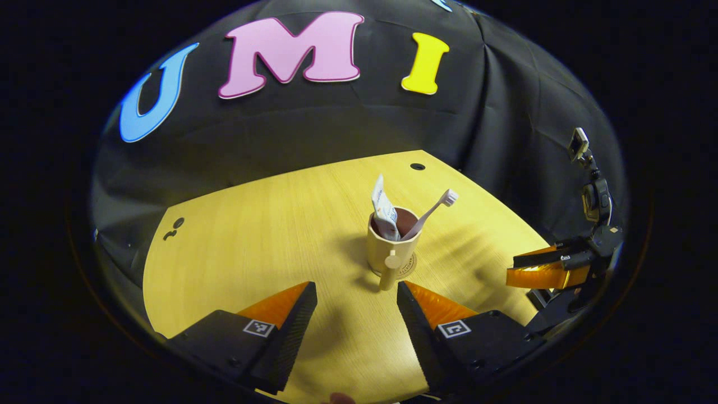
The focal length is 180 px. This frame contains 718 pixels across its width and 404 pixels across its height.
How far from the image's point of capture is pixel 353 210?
407mm

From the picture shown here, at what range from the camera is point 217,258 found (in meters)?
0.277

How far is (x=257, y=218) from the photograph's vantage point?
0.380m

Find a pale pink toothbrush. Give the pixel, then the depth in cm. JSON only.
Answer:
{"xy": [448, 197], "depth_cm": 18.9}

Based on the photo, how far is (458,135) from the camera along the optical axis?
24.54 inches

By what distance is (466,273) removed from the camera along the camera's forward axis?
269mm

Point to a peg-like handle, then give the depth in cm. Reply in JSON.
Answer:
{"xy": [388, 271], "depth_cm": 19.5}

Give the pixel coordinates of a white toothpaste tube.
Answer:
[385,210]

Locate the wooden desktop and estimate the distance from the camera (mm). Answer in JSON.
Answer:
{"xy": [247, 235], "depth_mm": 336}

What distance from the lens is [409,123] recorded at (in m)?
0.527

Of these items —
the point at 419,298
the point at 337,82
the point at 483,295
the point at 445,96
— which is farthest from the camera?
the point at 445,96

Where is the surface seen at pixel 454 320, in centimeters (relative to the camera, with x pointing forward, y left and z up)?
(7.4, -5.6, -7.5)

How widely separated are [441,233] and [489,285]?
167 mm

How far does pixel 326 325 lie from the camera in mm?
204

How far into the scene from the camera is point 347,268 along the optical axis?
28.9 centimetres

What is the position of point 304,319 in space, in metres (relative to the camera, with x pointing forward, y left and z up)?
(0.099, 0.038, -0.089)

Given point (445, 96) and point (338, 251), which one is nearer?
point (338, 251)

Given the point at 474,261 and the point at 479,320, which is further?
the point at 474,261

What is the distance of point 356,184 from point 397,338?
1.364 ft

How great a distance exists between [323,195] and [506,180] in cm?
92.2

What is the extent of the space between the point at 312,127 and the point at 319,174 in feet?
0.536
